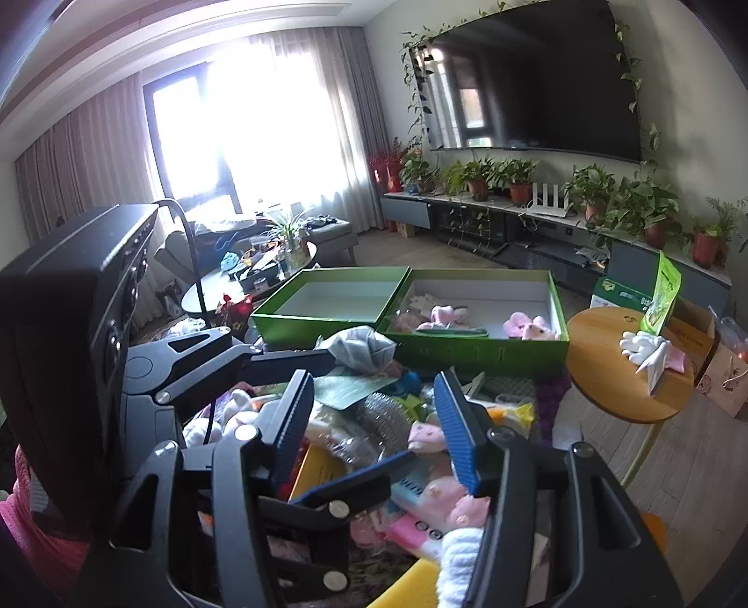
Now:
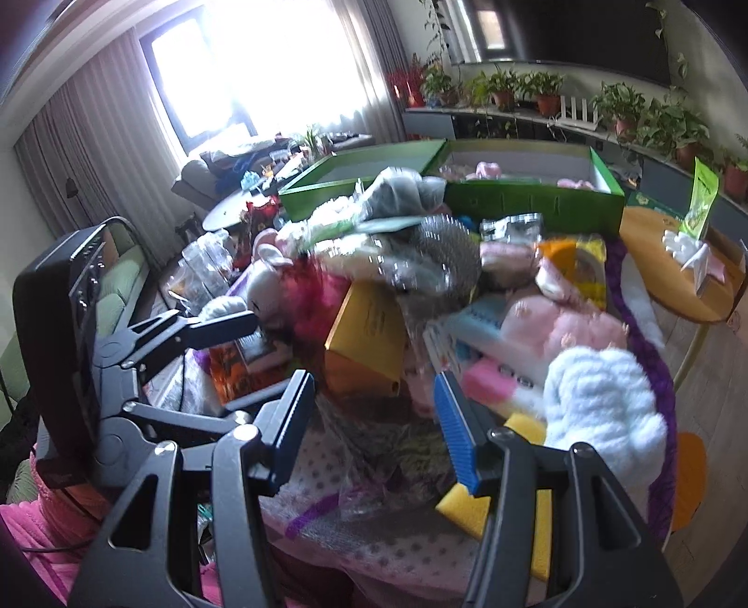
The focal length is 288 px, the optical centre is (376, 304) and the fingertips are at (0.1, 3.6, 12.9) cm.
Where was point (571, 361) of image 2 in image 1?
[455, 540]
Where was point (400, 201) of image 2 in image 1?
[354, 361]
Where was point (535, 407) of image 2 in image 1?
[438, 554]
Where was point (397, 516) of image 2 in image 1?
out of view
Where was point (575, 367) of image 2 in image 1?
[456, 546]
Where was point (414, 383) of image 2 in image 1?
[353, 525]
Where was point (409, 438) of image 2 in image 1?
[349, 563]
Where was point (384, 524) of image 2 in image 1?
out of view
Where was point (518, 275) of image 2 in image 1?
[439, 454]
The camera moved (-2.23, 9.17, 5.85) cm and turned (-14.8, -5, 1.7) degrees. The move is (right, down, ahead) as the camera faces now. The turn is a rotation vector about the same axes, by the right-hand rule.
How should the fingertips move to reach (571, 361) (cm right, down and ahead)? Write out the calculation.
Same point in image 1: (455, 540)
Lens distortion: too large to triangulate
Depth ~ 11.4 cm
Right of the camera ~ 9.5 cm
Down from the camera ~ 2.7 cm
From the fingertips = (right, down, depth) - fingertips = (9.5, 2.7, 11.4) - (0.1, 3.6, 12.9) = (9.4, -0.9, -1.5) cm
Would closing now pinch that exact spot? no
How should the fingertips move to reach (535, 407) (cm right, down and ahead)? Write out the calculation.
Same point in image 1: (438, 554)
Lens distortion: large, but it mostly cancels out here
Without the rotation = (438, 554) rotated by (14.8, 5, -1.7) degrees = (458, 447)
Parallax in x = 458 - 535 = -77 px
Pixels from centre = 458 - 376 = 82 px
Depth = (focal length * move right - pixels from centre * move ahead) / parallax = (288 * (-2.23) - 82 * 5.85) / (-77) = (-642.24 - 479.7) / (-77) = -1121.94 / (-77) = 14.6 cm
Right of the camera ~ 9.6 cm
Down from the camera ~ 6.1 cm
From the fingertips = (right, down, depth) - fingertips = (9.6, 6.1, 14.6) - (0.1, 3.6, 12.9) = (9.5, 2.5, 1.7) cm
Would closing now pinch that exact spot? no
